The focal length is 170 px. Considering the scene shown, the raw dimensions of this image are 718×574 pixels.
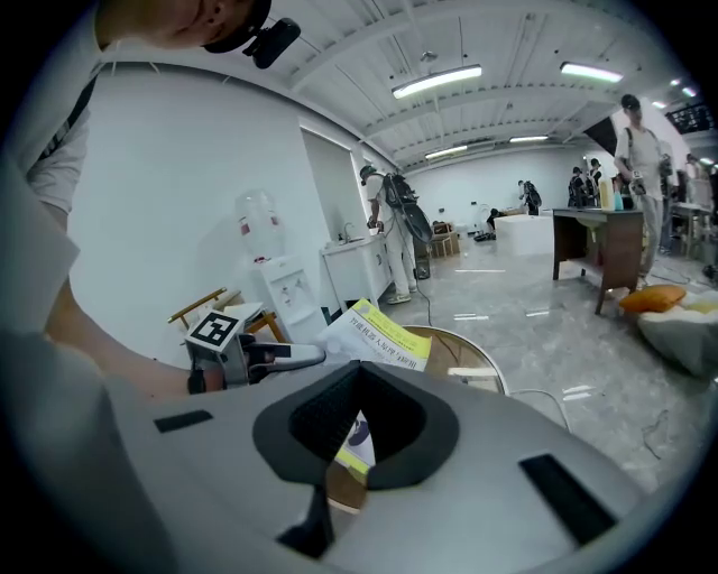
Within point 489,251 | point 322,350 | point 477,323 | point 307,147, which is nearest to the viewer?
point 322,350

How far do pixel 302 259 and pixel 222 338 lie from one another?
1.490 meters

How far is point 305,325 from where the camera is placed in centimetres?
108.2

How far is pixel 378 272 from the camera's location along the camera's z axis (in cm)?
185.7

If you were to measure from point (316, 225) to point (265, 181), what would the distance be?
2.290 feet

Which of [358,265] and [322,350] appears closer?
[322,350]

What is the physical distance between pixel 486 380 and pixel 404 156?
5315mm

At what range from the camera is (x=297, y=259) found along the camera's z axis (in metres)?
1.089

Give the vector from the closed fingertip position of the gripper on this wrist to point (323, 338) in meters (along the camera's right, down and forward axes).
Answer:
(-0.059, 0.049, 0.171)

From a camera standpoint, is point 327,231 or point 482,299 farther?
point 327,231

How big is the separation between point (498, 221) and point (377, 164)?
314.5 centimetres

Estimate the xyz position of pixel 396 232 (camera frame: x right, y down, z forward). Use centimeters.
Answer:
(37.4, -50.1, 179.4)

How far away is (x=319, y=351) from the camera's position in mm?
240

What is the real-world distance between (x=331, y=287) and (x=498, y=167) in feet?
18.350

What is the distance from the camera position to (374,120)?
258.0 cm

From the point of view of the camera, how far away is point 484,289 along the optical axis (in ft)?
5.314

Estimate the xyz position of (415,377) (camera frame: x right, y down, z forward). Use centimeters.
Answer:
(2.9, 5.4, 8.3)

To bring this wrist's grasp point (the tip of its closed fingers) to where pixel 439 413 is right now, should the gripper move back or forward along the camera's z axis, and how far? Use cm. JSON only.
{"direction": "back", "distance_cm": 5.5}

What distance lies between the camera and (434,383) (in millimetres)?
74

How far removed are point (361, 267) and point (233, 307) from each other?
1250 millimetres

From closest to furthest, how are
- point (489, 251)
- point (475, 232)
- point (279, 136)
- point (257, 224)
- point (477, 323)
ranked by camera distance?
point (257, 224) → point (477, 323) → point (279, 136) → point (489, 251) → point (475, 232)

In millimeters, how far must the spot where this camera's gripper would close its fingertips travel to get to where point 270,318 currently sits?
489

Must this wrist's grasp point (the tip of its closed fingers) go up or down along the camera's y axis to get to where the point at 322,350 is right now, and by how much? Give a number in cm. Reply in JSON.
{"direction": "down", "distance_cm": 5.9}

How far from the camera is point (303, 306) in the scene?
1.096 metres

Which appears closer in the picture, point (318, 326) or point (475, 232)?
point (318, 326)

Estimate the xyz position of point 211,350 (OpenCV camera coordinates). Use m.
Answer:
(-0.182, 0.087, 0.156)

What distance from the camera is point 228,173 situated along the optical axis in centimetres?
98.2
